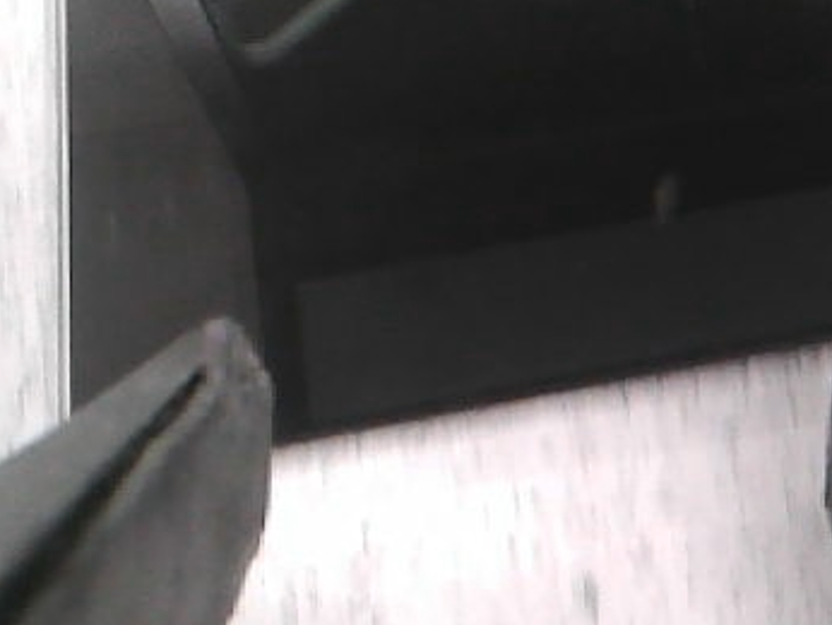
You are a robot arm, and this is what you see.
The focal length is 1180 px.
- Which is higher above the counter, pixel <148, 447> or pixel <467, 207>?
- Pixel <148, 447>.
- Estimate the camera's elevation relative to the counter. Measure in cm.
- 27.1cm.
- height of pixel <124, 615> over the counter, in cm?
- 18.2cm.
